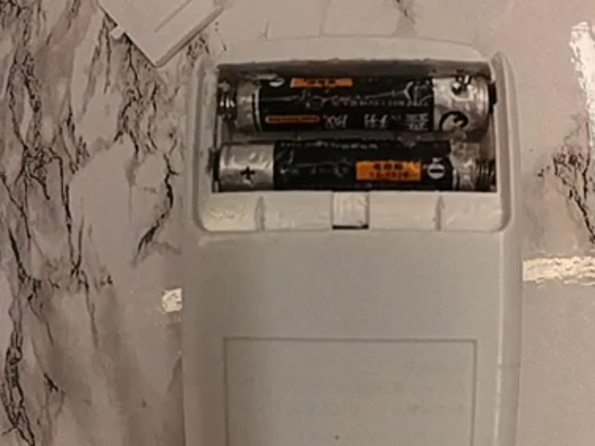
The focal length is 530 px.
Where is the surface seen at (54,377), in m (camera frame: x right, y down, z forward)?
(-0.085, 0.051, 0.167)

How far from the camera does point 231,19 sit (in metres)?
0.172

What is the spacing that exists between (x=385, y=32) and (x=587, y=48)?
0.063m

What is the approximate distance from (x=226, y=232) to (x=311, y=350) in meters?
0.022

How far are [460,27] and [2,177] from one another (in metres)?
0.172

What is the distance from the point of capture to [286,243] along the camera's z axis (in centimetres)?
8.0

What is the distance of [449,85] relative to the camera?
3.28 inches

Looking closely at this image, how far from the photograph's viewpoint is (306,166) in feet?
0.277

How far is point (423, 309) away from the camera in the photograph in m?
0.075

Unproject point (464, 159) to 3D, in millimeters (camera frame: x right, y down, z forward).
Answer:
(26, -10, 82)

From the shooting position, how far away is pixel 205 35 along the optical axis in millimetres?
173

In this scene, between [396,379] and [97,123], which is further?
[97,123]

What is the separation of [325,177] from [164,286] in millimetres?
94

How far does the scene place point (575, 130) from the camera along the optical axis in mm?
139

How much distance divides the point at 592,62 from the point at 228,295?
0.434 ft

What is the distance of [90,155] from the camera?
17.7 cm

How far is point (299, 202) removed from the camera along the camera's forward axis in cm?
8.2

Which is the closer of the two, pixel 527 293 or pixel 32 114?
pixel 527 293

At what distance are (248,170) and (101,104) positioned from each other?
0.385 feet

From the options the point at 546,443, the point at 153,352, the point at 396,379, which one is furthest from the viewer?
the point at 153,352

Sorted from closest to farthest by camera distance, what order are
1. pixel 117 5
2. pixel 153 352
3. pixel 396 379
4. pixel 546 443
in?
pixel 396 379 < pixel 546 443 < pixel 153 352 < pixel 117 5

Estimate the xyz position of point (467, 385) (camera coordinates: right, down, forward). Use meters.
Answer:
(0.025, 0.024, 0.073)

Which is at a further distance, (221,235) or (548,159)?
(548,159)
